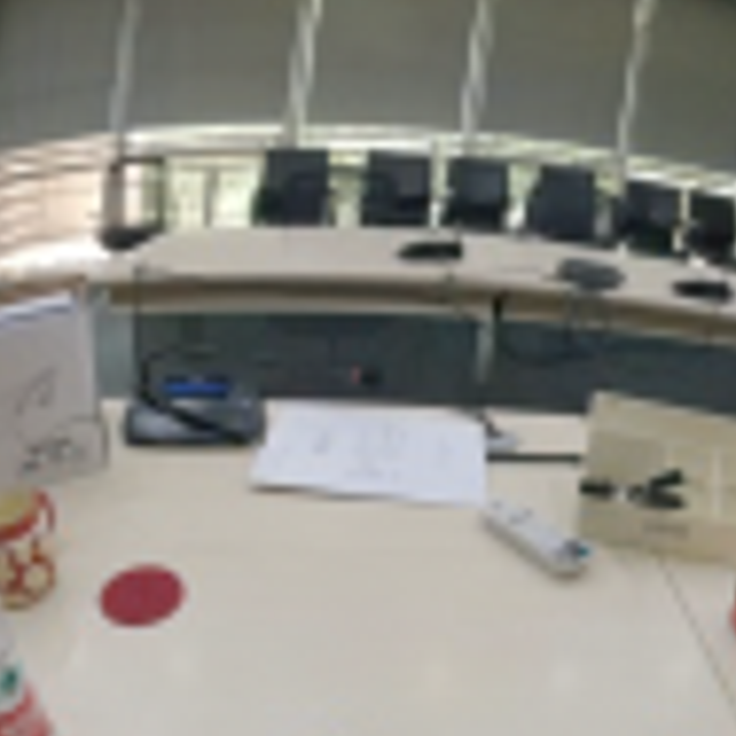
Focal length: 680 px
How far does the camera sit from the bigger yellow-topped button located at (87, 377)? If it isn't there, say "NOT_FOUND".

NOT_FOUND

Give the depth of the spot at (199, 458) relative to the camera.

roughly 89.9 centimetres

